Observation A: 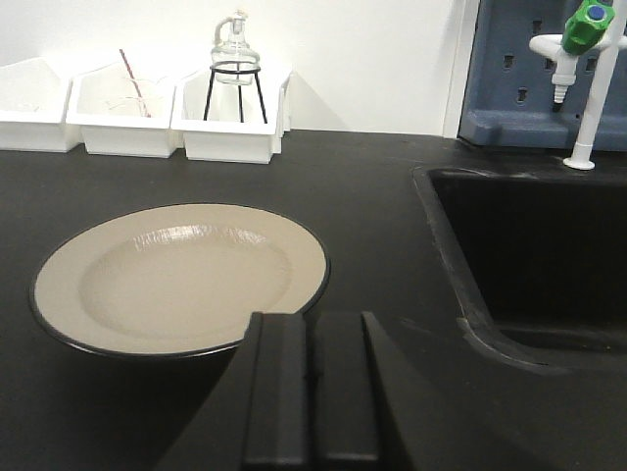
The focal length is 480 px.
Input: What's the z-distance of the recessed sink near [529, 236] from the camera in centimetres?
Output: roughly 76.9 centimetres
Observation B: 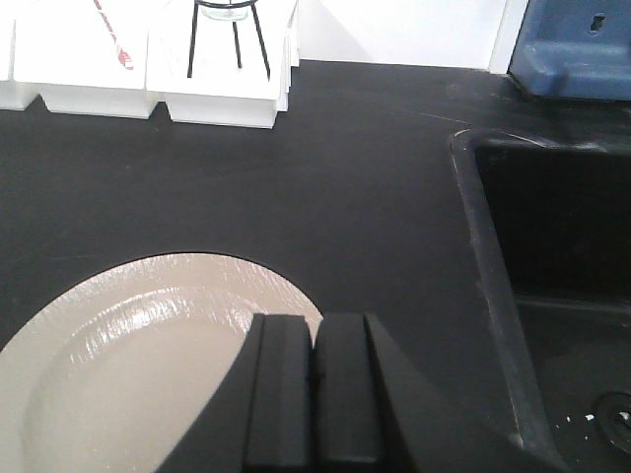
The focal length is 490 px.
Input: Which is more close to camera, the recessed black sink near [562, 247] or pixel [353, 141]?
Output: pixel [353, 141]
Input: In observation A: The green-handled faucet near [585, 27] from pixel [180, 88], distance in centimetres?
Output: roughly 53.0 centimetres
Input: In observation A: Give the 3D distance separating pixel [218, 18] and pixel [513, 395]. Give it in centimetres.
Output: roughly 77.2 centimetres
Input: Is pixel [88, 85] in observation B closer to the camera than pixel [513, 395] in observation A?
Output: nope
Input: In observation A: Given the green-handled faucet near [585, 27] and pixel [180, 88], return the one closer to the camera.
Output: the green-handled faucet near [585, 27]
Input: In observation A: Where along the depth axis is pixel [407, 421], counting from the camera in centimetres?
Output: roughly 7.5 centimetres
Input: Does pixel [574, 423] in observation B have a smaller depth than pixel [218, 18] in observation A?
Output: yep
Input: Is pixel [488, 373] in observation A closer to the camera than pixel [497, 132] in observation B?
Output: yep
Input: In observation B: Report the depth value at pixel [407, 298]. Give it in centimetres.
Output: roughly 41.3 centimetres
